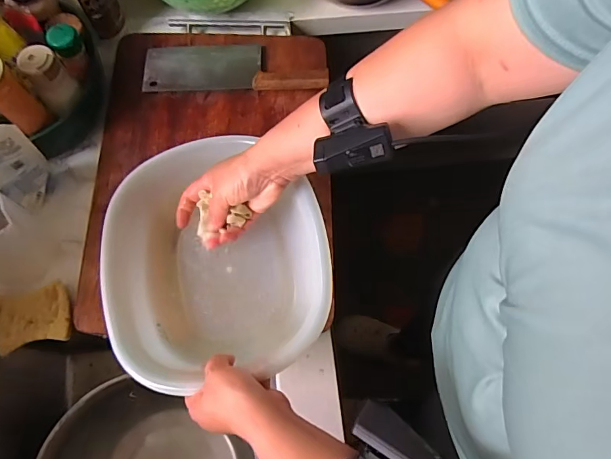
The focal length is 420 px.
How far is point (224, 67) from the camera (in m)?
0.672
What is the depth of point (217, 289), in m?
0.477
